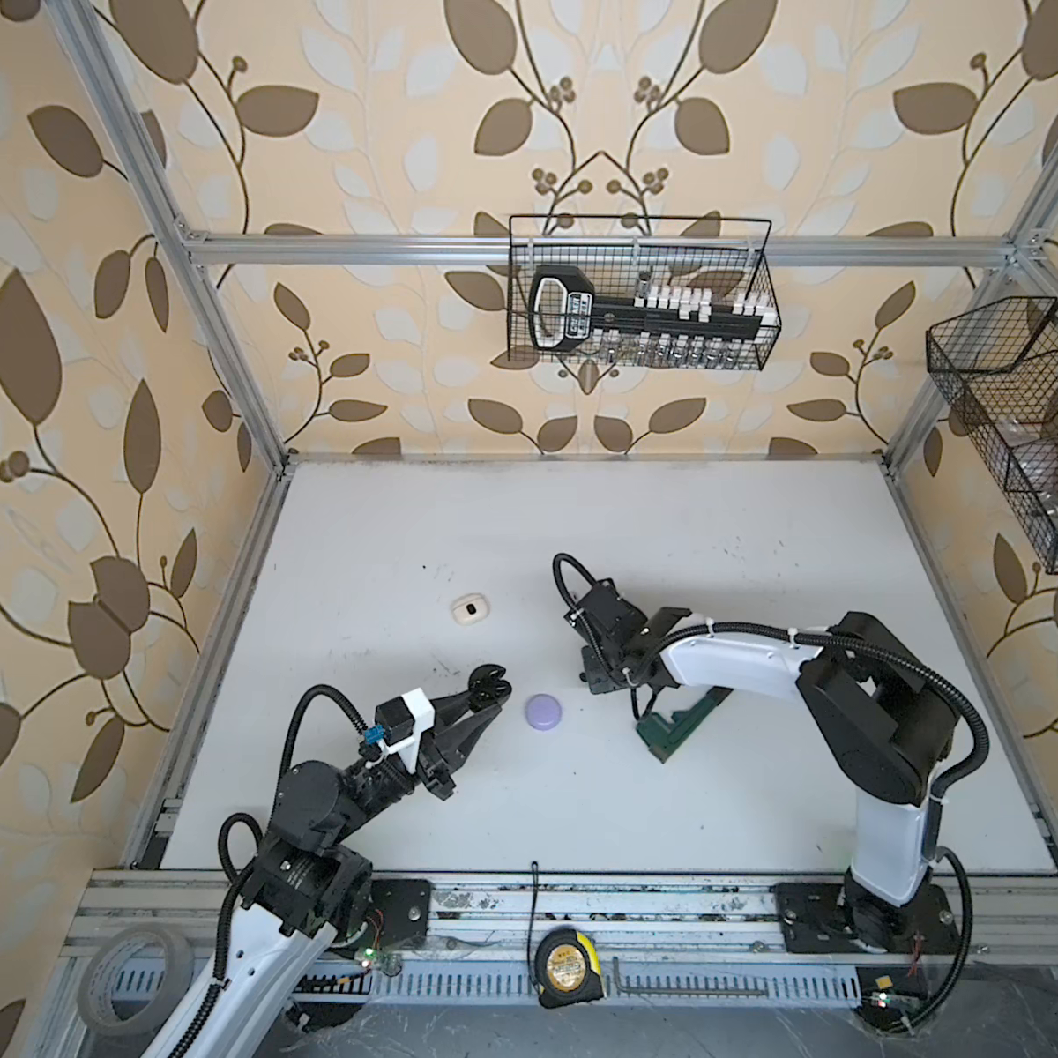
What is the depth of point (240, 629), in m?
1.010
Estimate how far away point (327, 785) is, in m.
0.575
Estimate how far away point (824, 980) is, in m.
0.714
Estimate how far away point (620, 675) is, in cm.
69.8
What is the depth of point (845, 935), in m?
0.734
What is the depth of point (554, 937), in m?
0.713
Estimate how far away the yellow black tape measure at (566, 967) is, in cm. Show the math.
Edge pixels: (532, 967), (601, 967)
Real size ≈ 7.4 cm
Apparent size = 601 − 532 = 69 px
Focal length ≈ 650 px
Distance from the camera = focal length × real size ÷ apparent size = 650 × 7.4 ÷ 69 = 69.7 cm
